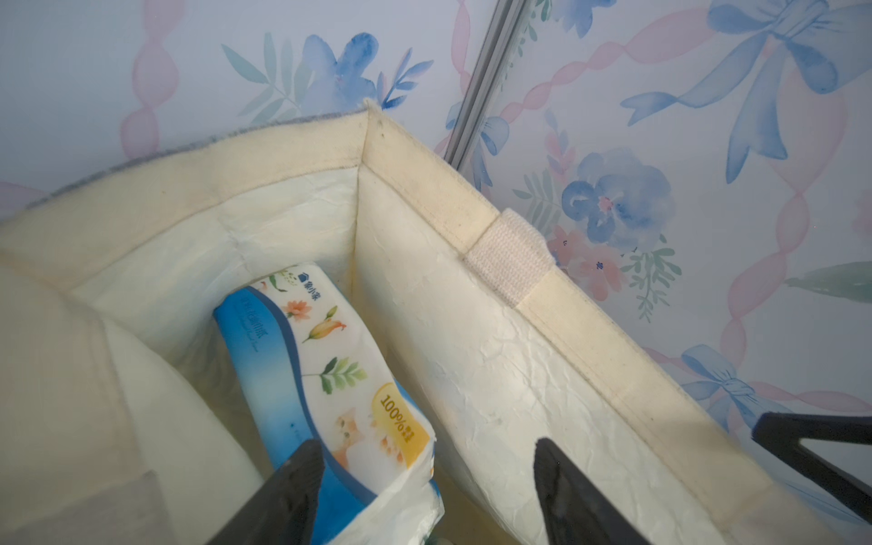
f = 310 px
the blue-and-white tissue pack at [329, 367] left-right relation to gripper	left
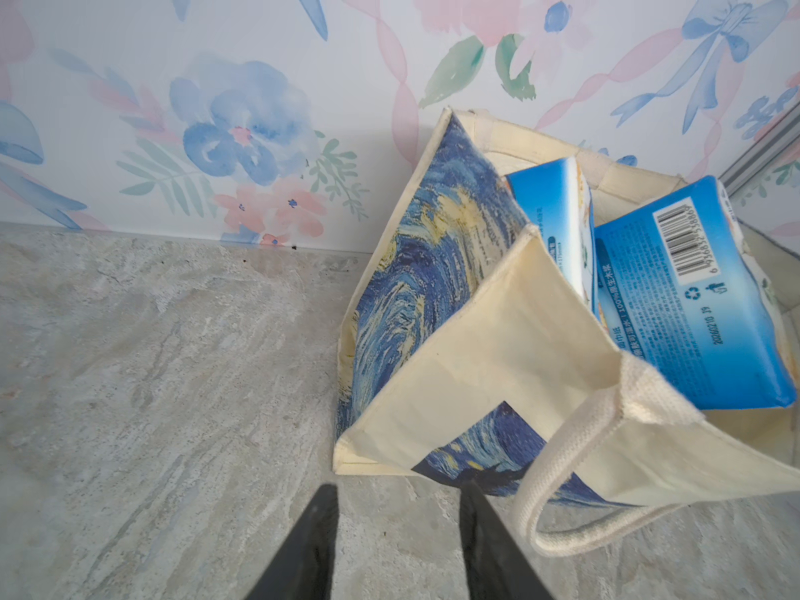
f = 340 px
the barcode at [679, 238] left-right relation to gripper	right
